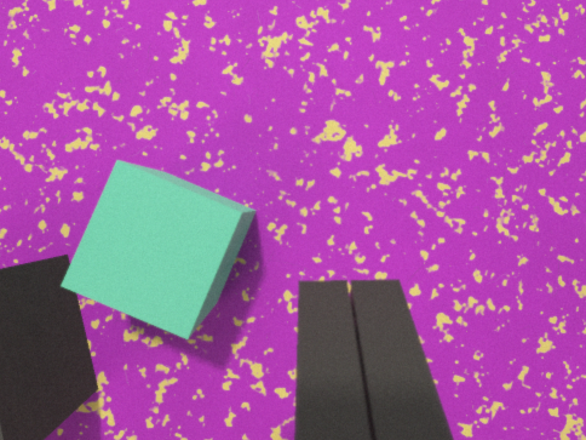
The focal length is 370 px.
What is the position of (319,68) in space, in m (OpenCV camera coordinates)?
(0.011, -0.066, 0.156)

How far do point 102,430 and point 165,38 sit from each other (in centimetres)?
16.8

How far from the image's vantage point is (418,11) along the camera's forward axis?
0.155 meters

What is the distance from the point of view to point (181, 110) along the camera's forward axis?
0.516 ft

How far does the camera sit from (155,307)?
0.387 feet

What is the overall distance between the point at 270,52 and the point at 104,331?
13.8 centimetres

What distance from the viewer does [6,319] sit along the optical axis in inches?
4.85

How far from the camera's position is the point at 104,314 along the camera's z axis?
0.529 ft

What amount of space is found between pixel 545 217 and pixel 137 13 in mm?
198

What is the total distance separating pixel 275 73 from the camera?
6.15 inches

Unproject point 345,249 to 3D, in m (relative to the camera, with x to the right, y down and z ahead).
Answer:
(0.023, 0.012, 0.159)

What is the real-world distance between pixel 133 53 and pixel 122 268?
3.79 inches

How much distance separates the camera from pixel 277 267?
16.0 cm

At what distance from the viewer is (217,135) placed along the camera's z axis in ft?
0.517

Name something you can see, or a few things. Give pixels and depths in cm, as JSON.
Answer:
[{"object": "cube", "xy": [159, 247], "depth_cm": 11.7}]
